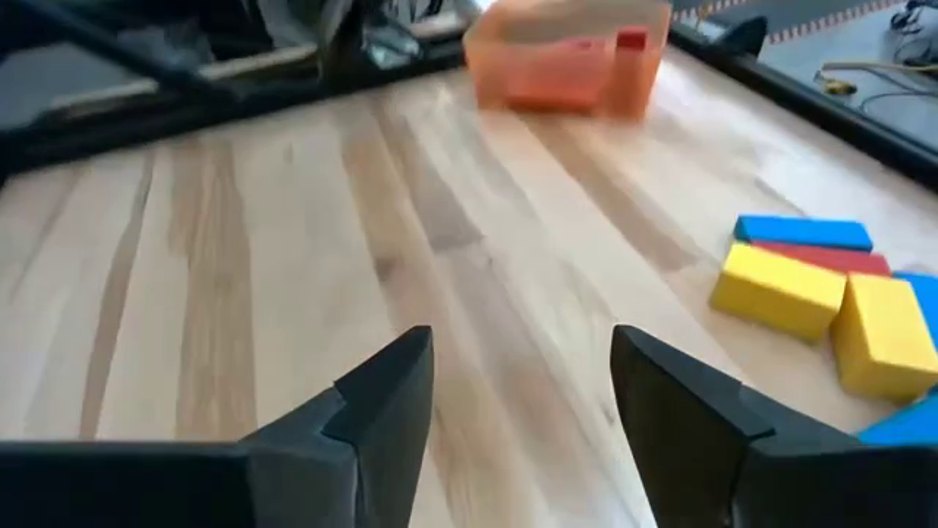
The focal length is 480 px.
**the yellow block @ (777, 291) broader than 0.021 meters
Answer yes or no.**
yes

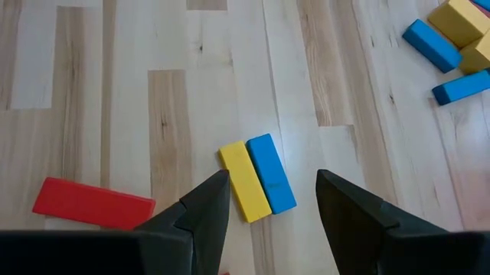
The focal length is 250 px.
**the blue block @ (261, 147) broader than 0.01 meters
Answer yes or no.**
yes

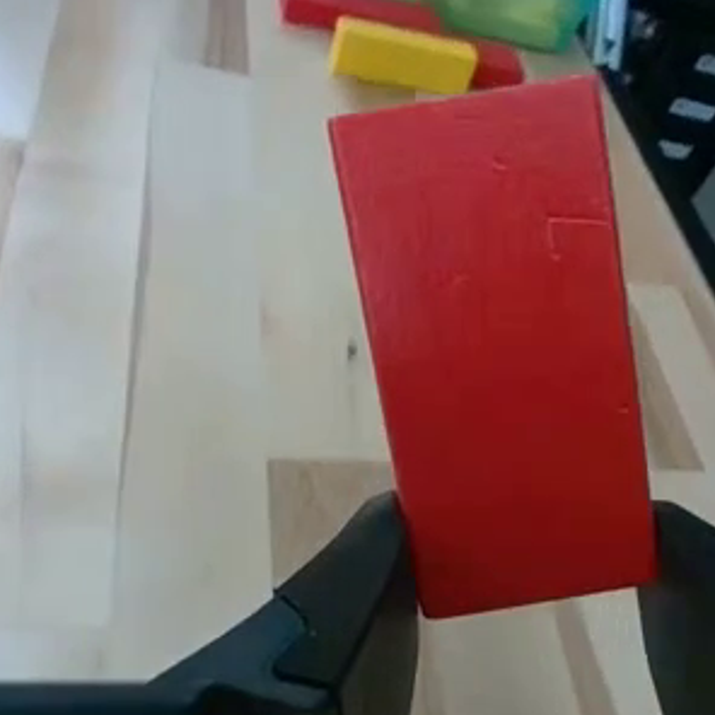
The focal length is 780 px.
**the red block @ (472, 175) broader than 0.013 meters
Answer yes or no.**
yes

